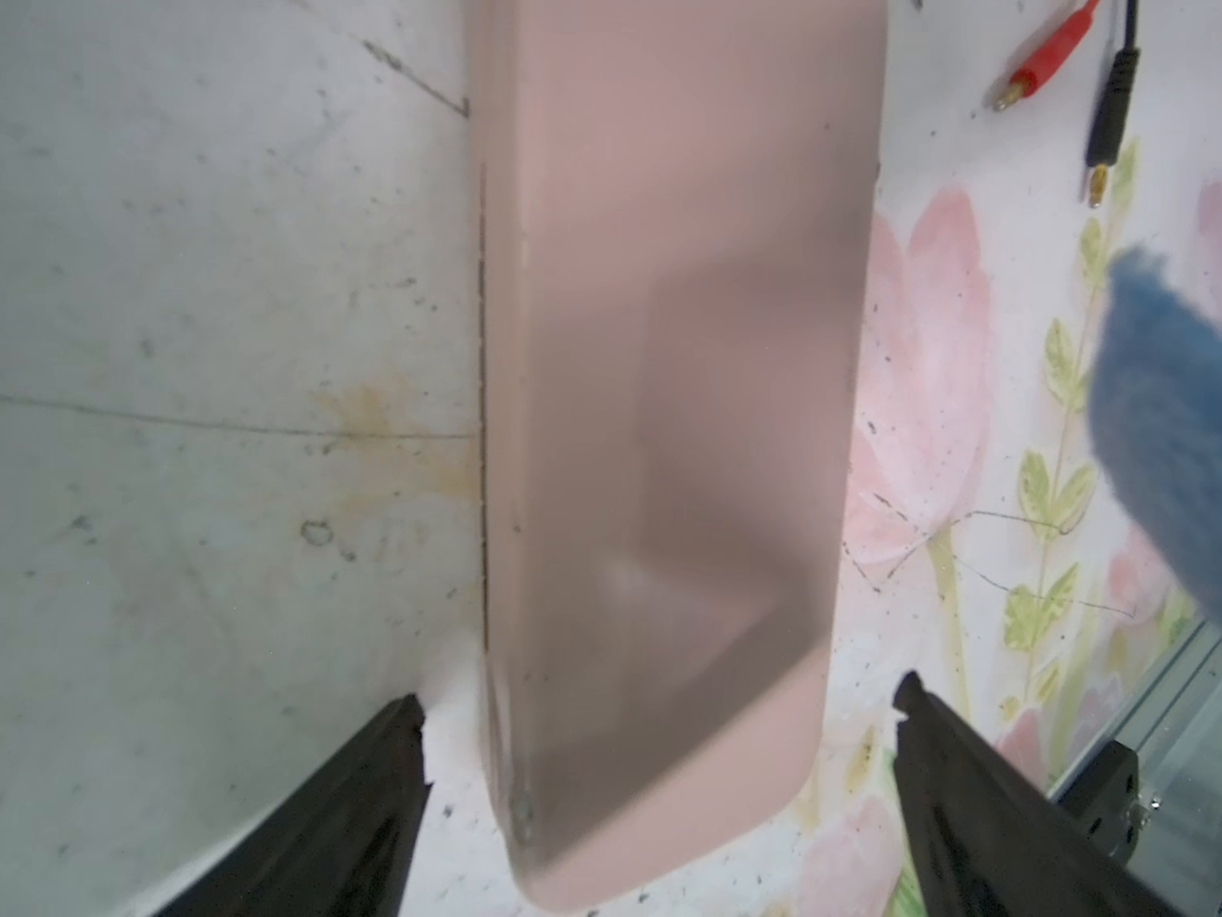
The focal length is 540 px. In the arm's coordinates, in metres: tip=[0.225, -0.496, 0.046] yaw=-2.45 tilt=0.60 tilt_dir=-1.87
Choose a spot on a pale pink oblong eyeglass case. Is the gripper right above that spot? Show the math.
Pale pink oblong eyeglass case: at (671, 370)
Where the gripper would land: (596, 644)
Gap right in the picture ~ 0.004 m
Gap up in the picture ~ 0.059 m
Picture right, in the arm's axes = (cos(yaw), sin(yaw)) = (cos(-2.45), sin(-2.45)) = (-0.770, -0.638)
Picture up, in the arm's axes = (-sin(yaw), cos(yaw)) = (0.638, -0.770)
Move = gap right * picture right + gap up * picture up = 0.004 * (-0.770, -0.638) + 0.059 * (0.638, -0.770) = (0.035, -0.048) m
Target = tip + move = (0.225, -0.496) + (0.035, -0.048) = (0.260, -0.544) m
Distance to move = sqrt(0.035**2 + (-0.048)**2) = 0.059 m
Lined up (within 0.02 m)? 0.059 >= 0.02, so no
